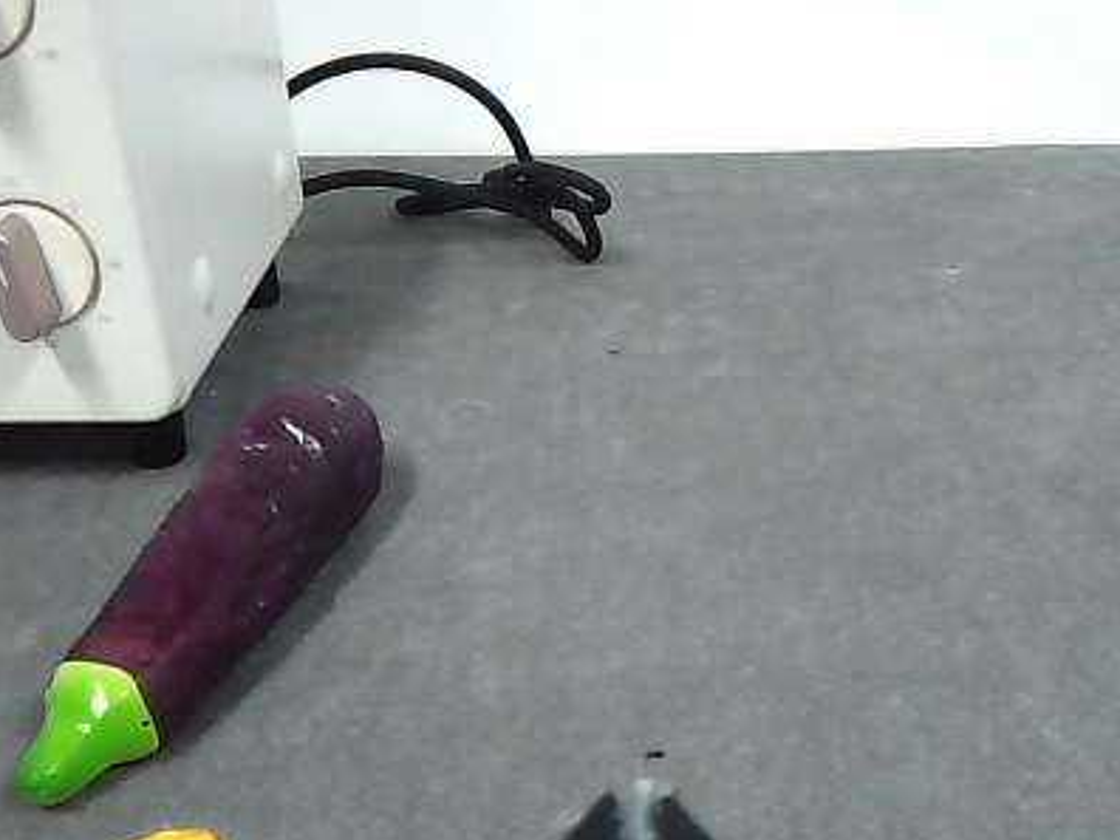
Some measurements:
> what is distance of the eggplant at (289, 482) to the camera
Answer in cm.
35.7 centimeters
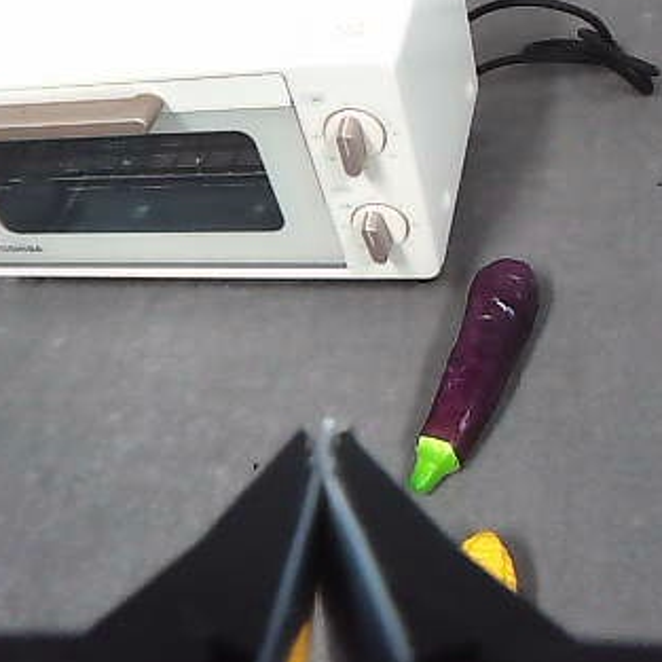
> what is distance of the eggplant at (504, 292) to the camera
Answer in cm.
59.1 centimeters
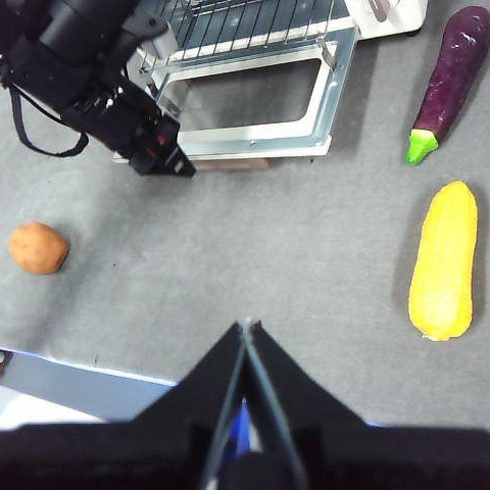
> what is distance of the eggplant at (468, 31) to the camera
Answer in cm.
43.0 centimeters
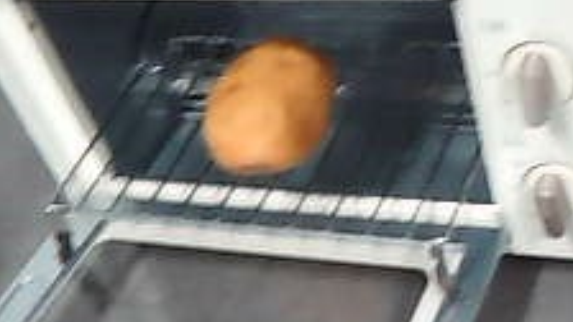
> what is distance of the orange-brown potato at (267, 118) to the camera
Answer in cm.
61.4 centimeters
